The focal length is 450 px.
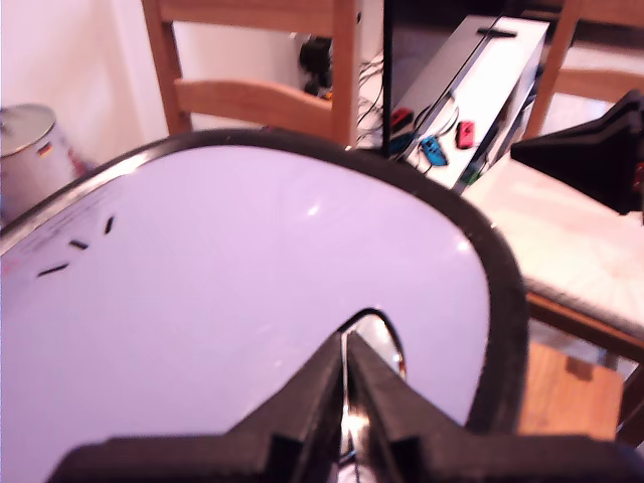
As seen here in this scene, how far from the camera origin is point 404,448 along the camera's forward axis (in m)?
0.066

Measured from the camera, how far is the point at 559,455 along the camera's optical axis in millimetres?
53

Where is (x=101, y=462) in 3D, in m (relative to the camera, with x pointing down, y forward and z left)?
(0.027, 0.055, 0.027)

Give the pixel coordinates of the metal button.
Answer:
(390,344)

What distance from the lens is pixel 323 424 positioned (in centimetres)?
9.1

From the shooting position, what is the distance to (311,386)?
97 millimetres

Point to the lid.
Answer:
[231,283]

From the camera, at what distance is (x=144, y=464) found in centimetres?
5.4

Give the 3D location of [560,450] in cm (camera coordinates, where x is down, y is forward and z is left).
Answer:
(2.5, 5.4, -2.8)

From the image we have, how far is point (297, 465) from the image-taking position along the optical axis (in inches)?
2.74

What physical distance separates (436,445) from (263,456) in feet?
0.068

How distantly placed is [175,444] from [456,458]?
0.112 ft

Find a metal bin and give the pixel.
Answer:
(34,140)

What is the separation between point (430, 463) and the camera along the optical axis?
0.173 feet

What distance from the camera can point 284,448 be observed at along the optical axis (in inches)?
2.47
